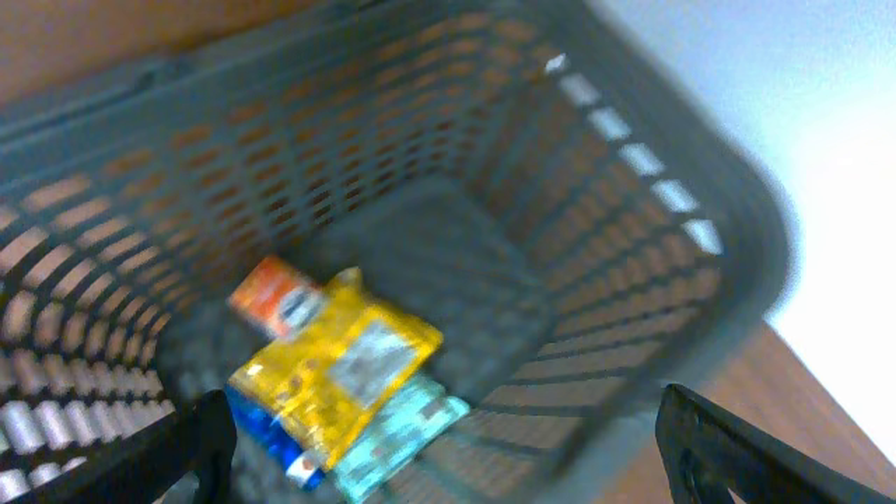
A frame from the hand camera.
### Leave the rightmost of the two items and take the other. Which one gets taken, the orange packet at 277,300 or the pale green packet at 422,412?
The orange packet

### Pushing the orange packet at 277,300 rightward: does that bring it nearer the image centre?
Yes

